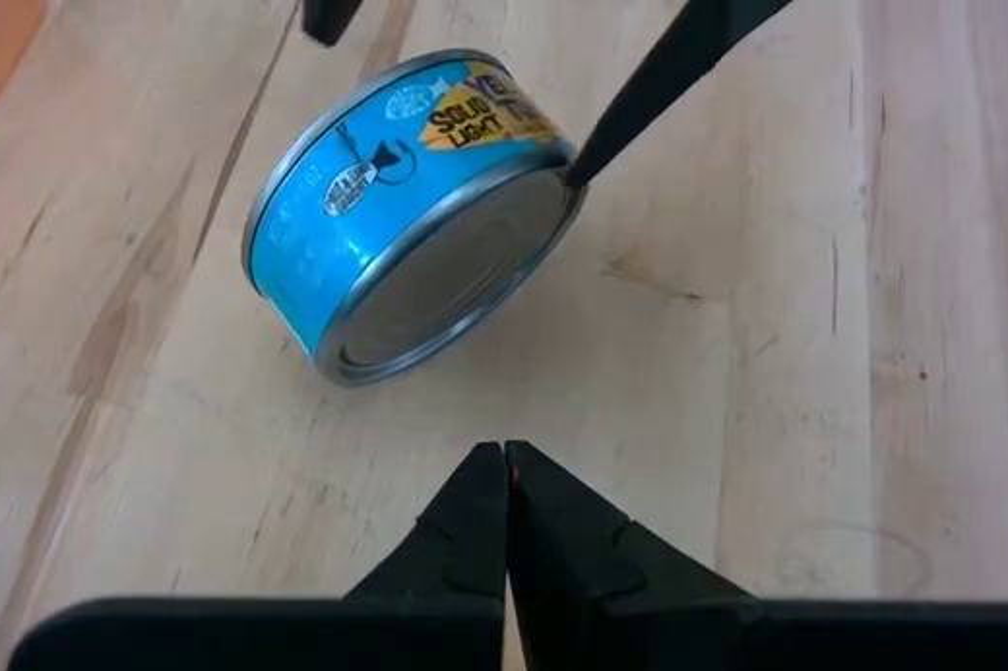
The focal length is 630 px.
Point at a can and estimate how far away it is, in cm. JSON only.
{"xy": [402, 214], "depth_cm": 12.0}
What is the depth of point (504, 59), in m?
0.238
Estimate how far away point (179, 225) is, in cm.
20.8
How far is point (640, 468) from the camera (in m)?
0.187
